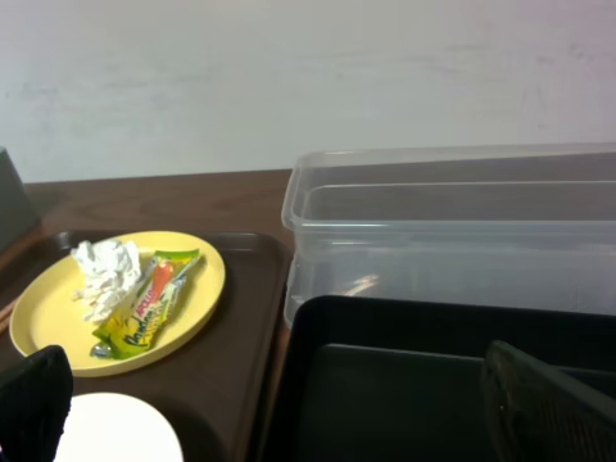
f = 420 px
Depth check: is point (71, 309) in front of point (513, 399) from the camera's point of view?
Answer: No
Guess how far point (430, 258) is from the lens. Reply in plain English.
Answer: The camera is 349 mm from point (430, 258).
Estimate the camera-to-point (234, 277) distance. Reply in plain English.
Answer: The camera is 396 mm from point (234, 277).
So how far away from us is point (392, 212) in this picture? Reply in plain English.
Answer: Close to 406 mm.
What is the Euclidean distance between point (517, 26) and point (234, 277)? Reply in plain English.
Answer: Somewhere around 447 mm.
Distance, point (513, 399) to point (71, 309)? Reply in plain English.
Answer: Close to 370 mm.
